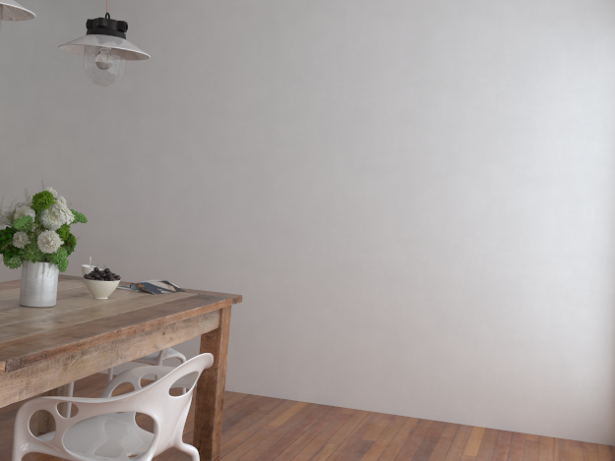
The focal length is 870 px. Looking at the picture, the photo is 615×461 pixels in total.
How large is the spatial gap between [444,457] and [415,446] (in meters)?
0.19

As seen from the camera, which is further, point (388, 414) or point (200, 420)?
point (388, 414)

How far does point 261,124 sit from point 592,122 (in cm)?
189

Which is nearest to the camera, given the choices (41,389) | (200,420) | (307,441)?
(41,389)

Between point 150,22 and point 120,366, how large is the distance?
2141 millimetres

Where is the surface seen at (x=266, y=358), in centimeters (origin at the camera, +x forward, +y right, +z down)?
(521, -24, 75)

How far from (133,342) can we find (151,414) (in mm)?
549

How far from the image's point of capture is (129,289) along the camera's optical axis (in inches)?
154

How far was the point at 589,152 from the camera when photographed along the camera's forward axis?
15.3 feet

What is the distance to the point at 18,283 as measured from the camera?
387 centimetres

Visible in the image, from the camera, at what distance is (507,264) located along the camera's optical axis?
15.8 ft

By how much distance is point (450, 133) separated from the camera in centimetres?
487

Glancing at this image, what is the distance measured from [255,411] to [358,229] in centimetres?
117

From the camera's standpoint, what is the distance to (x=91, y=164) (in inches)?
217

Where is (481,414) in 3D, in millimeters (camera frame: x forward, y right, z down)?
(4869, 964, 1015)

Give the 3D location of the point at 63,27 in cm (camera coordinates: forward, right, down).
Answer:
(554, -156, -130)

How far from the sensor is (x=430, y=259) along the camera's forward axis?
4926mm

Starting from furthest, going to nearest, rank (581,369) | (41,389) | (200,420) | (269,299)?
(269,299) > (581,369) > (200,420) > (41,389)

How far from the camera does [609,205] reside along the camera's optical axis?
183 inches

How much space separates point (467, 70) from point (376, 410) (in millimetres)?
2000

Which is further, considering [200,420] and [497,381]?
[497,381]

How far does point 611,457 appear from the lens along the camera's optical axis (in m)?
4.46

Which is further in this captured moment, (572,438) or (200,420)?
(572,438)
